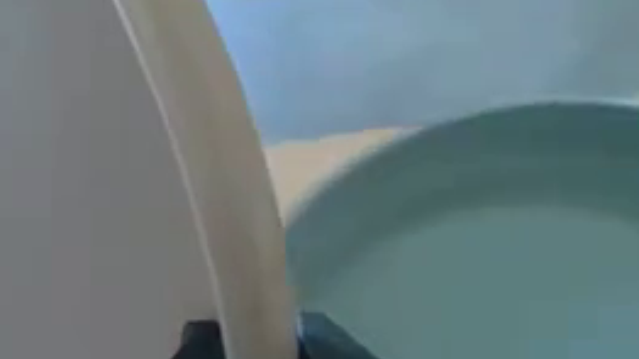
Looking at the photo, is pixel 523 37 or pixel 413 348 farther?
pixel 523 37

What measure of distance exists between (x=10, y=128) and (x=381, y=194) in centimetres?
12.9

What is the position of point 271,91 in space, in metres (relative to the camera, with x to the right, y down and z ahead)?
(-0.117, -0.200, 1.836)

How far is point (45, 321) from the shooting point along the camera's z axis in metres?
0.15

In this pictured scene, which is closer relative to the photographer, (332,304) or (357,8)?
(332,304)

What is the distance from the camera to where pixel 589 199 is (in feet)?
0.83

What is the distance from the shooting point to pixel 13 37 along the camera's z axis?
0.456ft

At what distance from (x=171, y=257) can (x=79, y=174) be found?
0.03m

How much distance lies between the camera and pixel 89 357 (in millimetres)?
141

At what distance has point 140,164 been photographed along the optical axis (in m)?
0.12

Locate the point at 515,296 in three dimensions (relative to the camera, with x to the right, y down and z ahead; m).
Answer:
(0.056, 0.035, 0.244)

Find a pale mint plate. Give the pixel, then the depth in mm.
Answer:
(586, 316), 239 mm

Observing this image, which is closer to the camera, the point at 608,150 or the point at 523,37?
the point at 608,150

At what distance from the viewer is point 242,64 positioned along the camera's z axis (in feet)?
6.29

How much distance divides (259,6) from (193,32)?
77.75 inches

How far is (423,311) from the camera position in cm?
24.2

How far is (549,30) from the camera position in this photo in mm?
1657

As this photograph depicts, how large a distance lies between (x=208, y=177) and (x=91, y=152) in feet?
0.19
